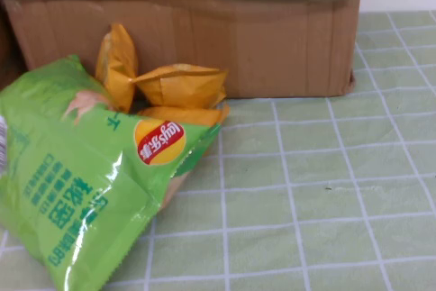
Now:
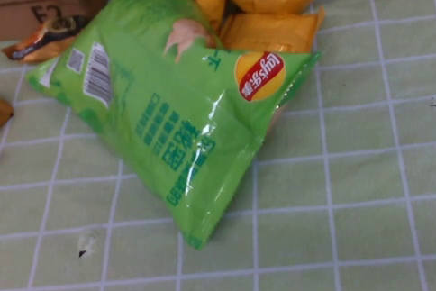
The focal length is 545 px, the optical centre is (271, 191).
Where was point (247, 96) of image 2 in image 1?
[145, 159]
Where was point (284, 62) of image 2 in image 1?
[184, 131]
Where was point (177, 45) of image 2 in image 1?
[77, 109]
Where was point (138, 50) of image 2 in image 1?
[37, 116]
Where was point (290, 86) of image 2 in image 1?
[189, 152]
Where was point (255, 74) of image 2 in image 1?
[154, 138]
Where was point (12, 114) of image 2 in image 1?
out of view
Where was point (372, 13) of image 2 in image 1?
[273, 115]
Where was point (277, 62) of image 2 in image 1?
[178, 130]
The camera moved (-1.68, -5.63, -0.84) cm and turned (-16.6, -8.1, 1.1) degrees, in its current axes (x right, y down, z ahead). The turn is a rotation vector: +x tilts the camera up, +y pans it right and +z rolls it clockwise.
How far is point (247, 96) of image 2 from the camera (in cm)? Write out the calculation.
Same point in image 1: (145, 159)
Lens distortion: small
With the camera's turn undone = (145, 159) rotated by (16.6, 8.1, -1.1) degrees = (217, -3)
Parallax in y = -3 - 96 = -99 px
Pixels from centre = -3 - 191 = -194 px
Depth = (focal length * move down - pixels from centre * move ahead) / parallax = (545 * (-5.63) - (-194) * (-0.84)) / (-99) = (-3068.35 - 162.96) / (-99) = -3231.31 / (-99) = 32.6 cm
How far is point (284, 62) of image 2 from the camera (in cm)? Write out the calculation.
Same point in image 1: (184, 131)
Lens distortion: small
With the camera's turn undone = (184, 131) rotated by (16.6, 8.1, -1.1) degrees = (256, -36)
Parallax in y = -36 - 62 = -98 px
Pixels from centre = -36 - 191 = -227 px
Depth = (focal length * move down - pixels from centre * move ahead) / parallax = (545 * (-5.63) - (-227) * (-0.84)) / (-98) = (-3068.35 - 190.68) / (-98) = -3259.03 / (-98) = 33.3 cm
